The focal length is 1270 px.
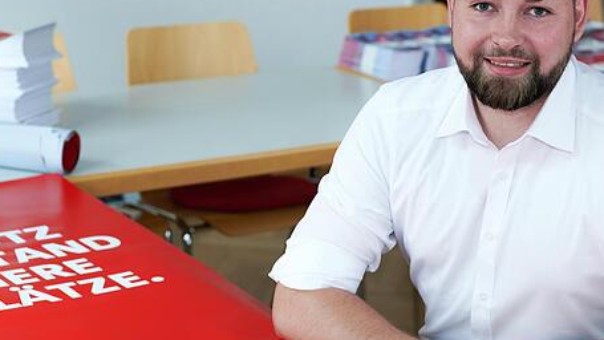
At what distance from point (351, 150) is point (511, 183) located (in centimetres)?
25

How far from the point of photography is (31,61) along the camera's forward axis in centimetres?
270

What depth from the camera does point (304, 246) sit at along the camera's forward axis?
5.80 ft

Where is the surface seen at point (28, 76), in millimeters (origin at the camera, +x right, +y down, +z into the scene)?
(-572, -196, 2682)

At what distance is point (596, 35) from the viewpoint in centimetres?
366

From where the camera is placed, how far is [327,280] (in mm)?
1743

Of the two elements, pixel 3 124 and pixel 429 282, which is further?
pixel 3 124

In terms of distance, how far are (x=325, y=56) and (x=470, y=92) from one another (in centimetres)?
340

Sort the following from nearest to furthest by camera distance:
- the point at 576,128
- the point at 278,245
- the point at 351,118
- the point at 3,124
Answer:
the point at 576,128
the point at 3,124
the point at 351,118
the point at 278,245

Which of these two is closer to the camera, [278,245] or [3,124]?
[3,124]

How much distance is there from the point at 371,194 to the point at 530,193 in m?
0.23

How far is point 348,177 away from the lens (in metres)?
1.83

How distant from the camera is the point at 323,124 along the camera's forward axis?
9.42 ft

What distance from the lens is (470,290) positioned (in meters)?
1.84

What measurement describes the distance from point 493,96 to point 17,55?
131 cm

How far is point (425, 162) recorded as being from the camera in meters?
1.81

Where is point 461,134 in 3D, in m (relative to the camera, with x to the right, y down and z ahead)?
(0.23, -0.05, 1.79)

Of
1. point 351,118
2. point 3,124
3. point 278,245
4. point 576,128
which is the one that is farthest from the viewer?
point 278,245

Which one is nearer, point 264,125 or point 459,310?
point 459,310

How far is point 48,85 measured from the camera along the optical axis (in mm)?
2755

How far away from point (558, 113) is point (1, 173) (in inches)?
46.6

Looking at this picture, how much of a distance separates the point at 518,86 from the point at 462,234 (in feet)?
0.79

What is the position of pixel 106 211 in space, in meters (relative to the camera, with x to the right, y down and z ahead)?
(-0.34, 0.07, 2.20)
